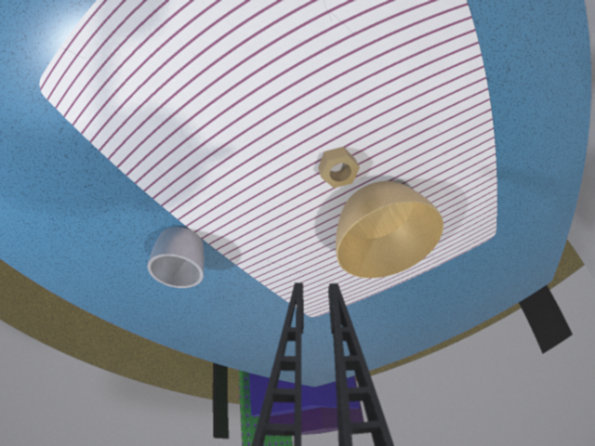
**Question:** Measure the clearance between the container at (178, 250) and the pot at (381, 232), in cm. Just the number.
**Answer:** 14.3

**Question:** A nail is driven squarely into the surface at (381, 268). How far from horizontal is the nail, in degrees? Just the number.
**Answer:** 10

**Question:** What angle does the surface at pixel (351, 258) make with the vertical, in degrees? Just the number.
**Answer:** 15

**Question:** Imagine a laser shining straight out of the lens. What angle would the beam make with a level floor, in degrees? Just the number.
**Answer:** 45

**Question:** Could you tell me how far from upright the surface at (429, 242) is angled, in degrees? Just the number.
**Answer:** 9

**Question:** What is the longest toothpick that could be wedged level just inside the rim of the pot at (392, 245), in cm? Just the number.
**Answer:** 11.6

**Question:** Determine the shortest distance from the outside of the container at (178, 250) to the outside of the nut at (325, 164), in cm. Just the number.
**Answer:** 15.2

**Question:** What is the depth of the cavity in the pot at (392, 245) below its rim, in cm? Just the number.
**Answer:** 4.9

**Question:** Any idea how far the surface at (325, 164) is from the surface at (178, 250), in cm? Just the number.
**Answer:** 16.9

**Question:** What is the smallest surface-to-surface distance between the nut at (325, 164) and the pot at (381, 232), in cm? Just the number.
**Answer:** 1.7

